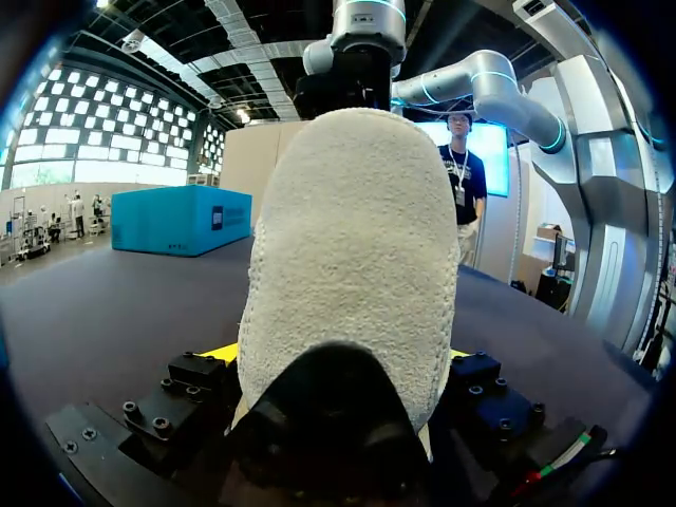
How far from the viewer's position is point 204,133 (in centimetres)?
490.5

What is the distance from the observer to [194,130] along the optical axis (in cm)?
461.0

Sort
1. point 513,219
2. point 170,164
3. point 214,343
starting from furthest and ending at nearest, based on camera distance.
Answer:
1. point 170,164
2. point 513,219
3. point 214,343

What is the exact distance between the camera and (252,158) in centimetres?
231.8

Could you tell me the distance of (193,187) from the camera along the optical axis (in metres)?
0.34

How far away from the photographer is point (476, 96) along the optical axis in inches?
12.64

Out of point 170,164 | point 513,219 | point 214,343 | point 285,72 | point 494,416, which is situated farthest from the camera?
point 170,164

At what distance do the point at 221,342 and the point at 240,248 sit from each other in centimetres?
38.1

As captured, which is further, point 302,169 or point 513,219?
point 513,219

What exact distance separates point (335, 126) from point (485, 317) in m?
0.27

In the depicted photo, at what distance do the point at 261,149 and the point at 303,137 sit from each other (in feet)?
8.78

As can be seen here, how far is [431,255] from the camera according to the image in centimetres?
5.6

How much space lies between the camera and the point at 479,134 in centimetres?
142.1

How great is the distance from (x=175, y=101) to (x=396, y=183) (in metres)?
6.92

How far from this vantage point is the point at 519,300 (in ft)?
0.91

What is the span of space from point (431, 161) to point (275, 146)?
262.2 cm

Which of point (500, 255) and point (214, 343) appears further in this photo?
point (500, 255)

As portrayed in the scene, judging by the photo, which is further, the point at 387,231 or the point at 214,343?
the point at 214,343

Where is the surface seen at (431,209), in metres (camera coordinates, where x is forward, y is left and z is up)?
(0.057, -0.027, 0.014)

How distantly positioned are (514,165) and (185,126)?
7.36 meters

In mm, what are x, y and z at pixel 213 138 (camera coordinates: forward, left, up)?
(5195, 3608, 3533)

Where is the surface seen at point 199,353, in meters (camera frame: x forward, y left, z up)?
(0.126, 0.097, -0.067)

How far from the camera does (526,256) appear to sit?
2064mm
